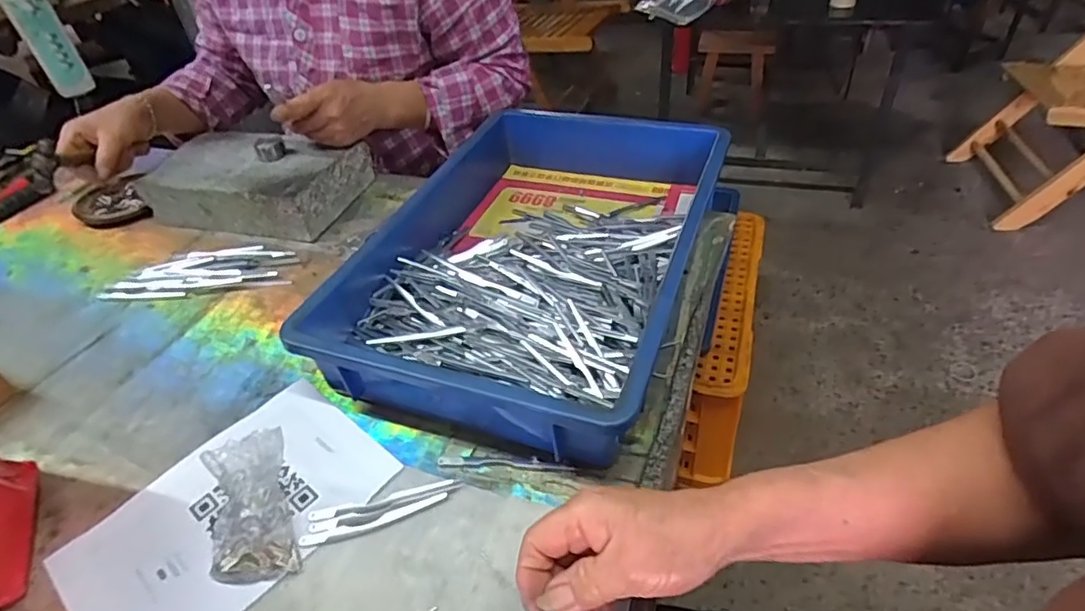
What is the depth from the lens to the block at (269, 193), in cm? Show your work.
Edge pixels: (140, 178), (355, 201)
Physical span parallel to the image plane: about 27.4 cm
Apparent span = sqrt((355 - 140)^2 + (201 - 178)^2) = 216 px
Focal length: about 600 px
Depth = focal length * physical span / apparent span = 600 * 27.4 / 216 = 76.1 cm
